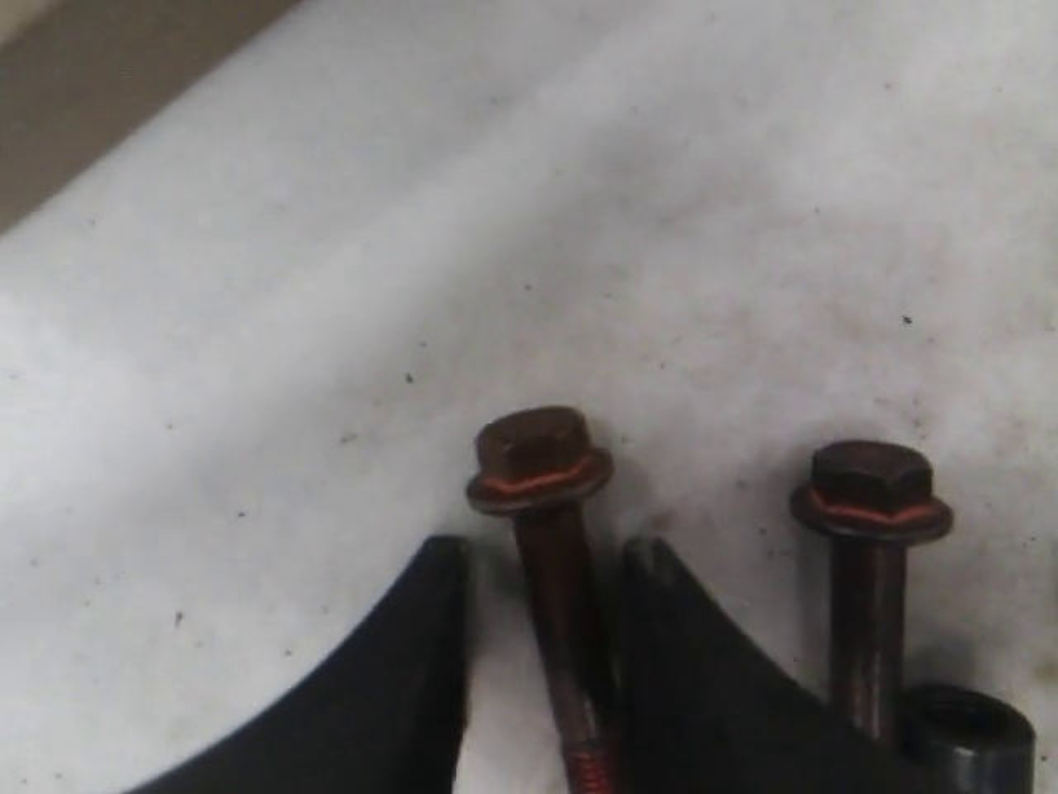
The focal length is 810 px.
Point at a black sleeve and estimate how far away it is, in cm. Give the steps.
Location: (969, 728)
Edge pixels: (900, 738), (1034, 738)
Span in pixels = 1034 - 900 = 134 px
Real span ≈ 1.8 cm
Depth = focal length · real span / span in pixels = 810 · 1.8 / 134 = 10.9 cm
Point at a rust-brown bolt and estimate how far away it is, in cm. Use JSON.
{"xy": [534, 457], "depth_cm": 10.5}
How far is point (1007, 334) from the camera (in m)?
0.122
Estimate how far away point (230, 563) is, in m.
0.119
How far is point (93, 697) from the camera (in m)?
0.121
